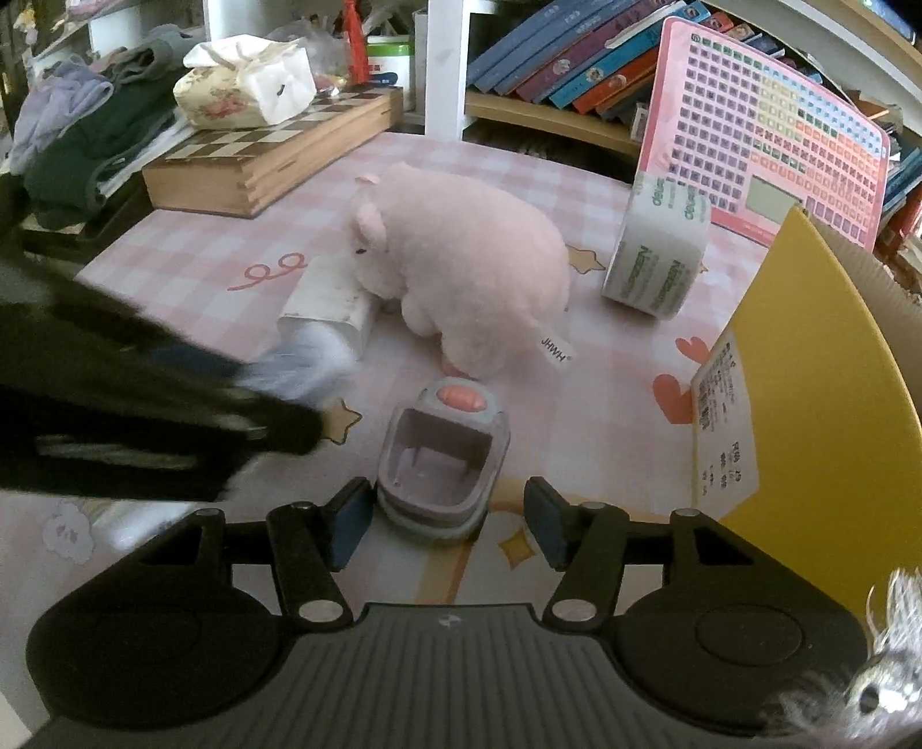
Suppose you list the objects from nearest to farthest relative to the camera. Is the orange button @ (462, 397) listed earlier than the tissue pack? Answer: yes
Would 'it's to the right of the tissue pack' be a correct hint for locating the pink plush pig in this photo? Answer: yes
If paint floods the photo upward from the bottom, does the tissue pack stay clear of it longer than the tape roll? Answer: yes
If you slide a card upward over the picture from the bottom, which of the pink plush pig or the pink learning tablet disappears later? Answer: the pink learning tablet
Trimming one side off the image so that the tape roll stays in, which side goes, the left or right? Answer: left
To help a person at the camera spot the tape roll, should I tell them it's left or right of the orange button @ (462, 397)? Answer: right
